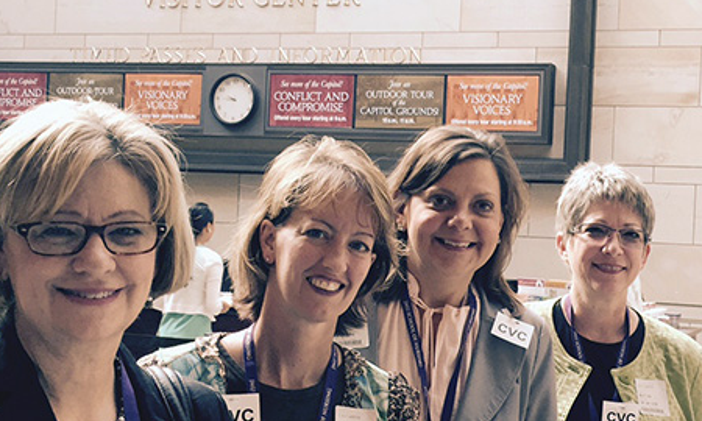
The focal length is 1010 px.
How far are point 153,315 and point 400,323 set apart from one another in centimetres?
507

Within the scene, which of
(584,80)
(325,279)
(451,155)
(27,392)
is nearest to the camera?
(27,392)

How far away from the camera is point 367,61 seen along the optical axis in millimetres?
10658

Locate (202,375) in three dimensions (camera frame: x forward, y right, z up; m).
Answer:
(2.18, -0.32, -0.36)

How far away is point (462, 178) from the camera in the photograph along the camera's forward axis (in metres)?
2.80

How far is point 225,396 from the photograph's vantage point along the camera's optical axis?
2.08m

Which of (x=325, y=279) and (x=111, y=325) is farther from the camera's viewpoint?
(x=325, y=279)

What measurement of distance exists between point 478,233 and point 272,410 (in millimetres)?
872

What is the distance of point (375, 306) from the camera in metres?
2.76

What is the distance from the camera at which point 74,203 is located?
159 centimetres

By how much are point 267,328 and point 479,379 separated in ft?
2.29

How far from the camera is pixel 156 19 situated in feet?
37.0

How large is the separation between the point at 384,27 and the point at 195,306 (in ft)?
15.8

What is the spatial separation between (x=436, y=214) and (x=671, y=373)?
3.28ft

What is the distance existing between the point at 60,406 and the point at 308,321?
0.72 metres

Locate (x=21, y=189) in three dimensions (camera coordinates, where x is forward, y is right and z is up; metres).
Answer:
(1.56, -0.52, 0.03)

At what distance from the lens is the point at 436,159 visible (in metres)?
2.79

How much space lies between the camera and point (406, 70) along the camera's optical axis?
10274 mm

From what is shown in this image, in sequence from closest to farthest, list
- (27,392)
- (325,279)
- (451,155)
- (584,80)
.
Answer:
(27,392) → (325,279) → (451,155) → (584,80)

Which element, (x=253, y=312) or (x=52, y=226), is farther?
(x=253, y=312)

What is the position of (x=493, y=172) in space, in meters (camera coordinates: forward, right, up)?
(2.86, 0.40, 0.11)

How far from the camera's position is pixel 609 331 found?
3.21 meters

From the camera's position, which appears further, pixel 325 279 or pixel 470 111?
pixel 470 111
